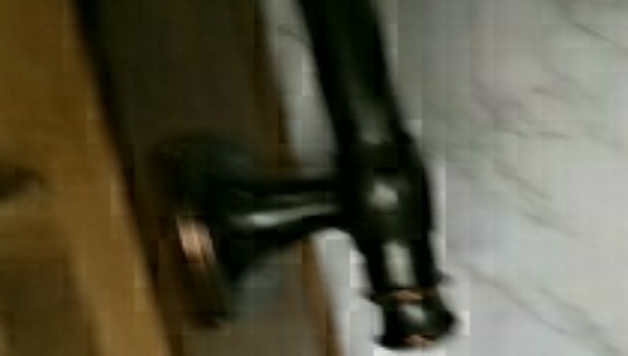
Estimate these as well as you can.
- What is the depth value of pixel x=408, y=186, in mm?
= 245
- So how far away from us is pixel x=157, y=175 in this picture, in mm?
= 239
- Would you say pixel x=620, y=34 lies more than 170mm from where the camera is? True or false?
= True.
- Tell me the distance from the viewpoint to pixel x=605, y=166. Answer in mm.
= 307
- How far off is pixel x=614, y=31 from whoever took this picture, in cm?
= 30.2
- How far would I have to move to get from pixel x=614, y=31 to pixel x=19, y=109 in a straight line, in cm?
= 18.8
